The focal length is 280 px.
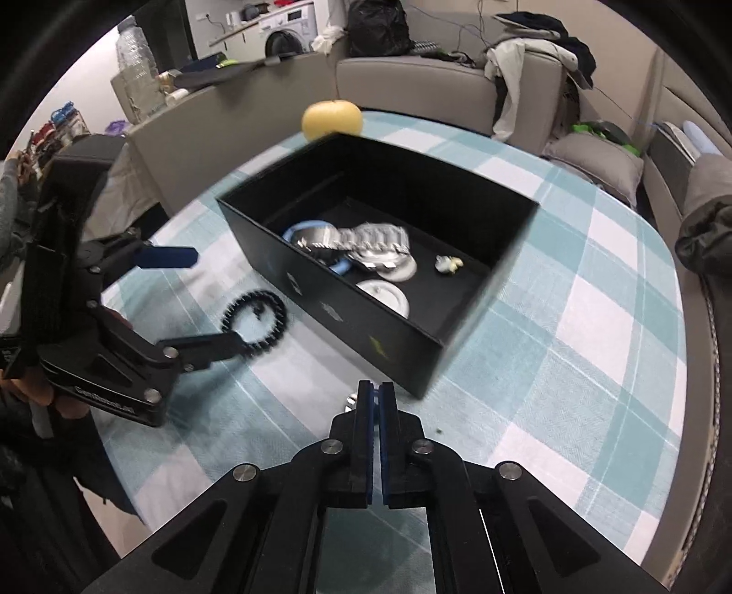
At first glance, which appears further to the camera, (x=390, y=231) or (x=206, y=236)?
(x=206, y=236)

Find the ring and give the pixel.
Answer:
(351, 401)

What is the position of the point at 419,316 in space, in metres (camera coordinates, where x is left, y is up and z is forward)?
(-0.030, 0.000, 0.183)

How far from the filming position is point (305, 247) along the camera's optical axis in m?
0.189

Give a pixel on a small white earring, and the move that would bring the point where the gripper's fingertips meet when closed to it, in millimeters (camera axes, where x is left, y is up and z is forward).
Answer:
(447,263), offset (-51, 74, 64)

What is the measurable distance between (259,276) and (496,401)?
194 mm

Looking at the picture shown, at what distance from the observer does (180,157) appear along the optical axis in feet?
0.943

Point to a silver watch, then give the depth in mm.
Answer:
(366, 241), 197 mm

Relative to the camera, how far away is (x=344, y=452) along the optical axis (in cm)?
7.8

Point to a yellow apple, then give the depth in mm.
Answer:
[333,119], 263 mm

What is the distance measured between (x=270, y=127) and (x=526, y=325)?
0.465 metres

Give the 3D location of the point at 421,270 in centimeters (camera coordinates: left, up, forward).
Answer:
(-3.4, 3.4, 20.3)

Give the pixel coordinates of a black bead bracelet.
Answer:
(256, 319)

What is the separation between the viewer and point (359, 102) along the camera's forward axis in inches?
49.54

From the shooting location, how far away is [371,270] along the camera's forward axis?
7.74 inches

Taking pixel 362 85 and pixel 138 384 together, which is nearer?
pixel 138 384

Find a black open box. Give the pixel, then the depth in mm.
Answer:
(366, 315), 120 mm

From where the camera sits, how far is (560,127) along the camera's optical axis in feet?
3.659

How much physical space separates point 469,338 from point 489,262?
0.064 m

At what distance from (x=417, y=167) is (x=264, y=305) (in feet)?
0.489

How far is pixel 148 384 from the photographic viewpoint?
92 mm

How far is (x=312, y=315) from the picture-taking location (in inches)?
7.23

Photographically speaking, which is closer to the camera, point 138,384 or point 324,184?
point 138,384
